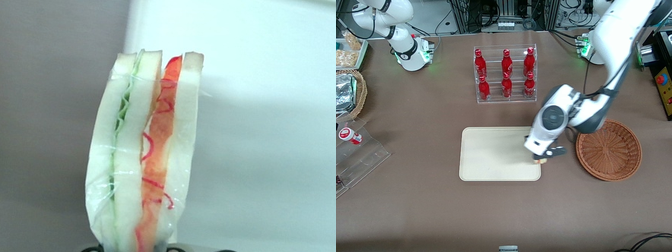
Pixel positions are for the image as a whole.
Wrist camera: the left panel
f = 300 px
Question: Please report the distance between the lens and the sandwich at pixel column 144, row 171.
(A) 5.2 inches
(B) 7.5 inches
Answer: (A) 5.2 inches

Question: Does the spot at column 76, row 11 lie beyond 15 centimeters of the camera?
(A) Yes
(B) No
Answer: (A) Yes

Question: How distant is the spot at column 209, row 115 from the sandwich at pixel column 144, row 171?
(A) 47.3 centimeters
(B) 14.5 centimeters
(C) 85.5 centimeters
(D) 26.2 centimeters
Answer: (B) 14.5 centimeters

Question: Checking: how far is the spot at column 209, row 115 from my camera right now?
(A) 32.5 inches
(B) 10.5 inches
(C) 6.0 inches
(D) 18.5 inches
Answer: (B) 10.5 inches

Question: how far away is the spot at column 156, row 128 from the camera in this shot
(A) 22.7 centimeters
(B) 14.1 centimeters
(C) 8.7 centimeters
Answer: (B) 14.1 centimeters

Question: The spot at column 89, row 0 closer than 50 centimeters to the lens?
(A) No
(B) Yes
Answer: (B) Yes

